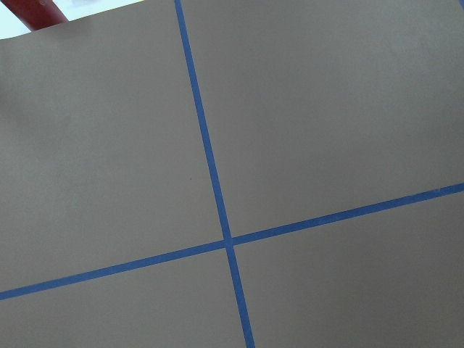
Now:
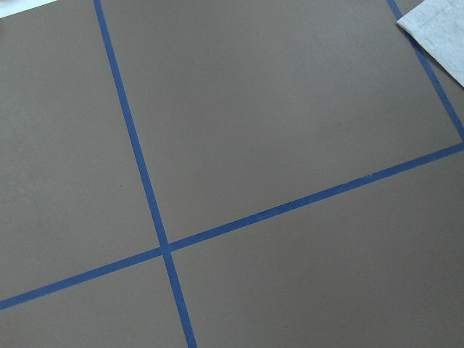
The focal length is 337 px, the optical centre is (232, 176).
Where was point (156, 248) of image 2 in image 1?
[220, 240]
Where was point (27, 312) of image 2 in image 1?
[99, 287]
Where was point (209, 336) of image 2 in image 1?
[266, 329]
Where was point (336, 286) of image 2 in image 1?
[394, 296]
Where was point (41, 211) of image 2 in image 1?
[117, 196]
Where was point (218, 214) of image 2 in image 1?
[281, 215]
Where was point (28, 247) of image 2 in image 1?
[103, 228]
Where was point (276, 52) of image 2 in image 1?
[349, 60]
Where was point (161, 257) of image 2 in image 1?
[224, 249]
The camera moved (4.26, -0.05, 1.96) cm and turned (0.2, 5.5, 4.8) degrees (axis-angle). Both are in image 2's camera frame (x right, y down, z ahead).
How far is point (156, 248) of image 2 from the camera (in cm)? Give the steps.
In image 1: (220, 240)
Lens distortion: small
Without the rotation = (220, 240) rotated by (-0.2, -5.5, -4.8) degrees = (193, 244)
Disparity in x = 193 − 156 = 37 px
Pixels from centre = 193 − 232 = -39 px
Depth = (focal length × move right − pixels from centre × move ahead) ÷ disparity = (337 × 4.26 − (-39) × 1.96) ÷ 37 = (1435.62 − (-76.44)) ÷ 37 = 1512.06 ÷ 37 = 40.9 cm
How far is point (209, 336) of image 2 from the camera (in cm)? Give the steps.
In image 1: (266, 329)
Lens distortion: small
Without the rotation = (266, 329) rotated by (-0.2, -5.5, -4.8) degrees = (246, 327)
Disparity in x = 246 − 209 = 37 px
Pixels from centre = 246 − 232 = 14 px
Depth = (focal length × move right − pixels from centre × move ahead) ÷ disparity = (337 × 4.26 − 14 × 1.96) ÷ 37 = (1435.62 − 27.44) ÷ 37 = 1408.18 ÷ 37 = 38.1 cm
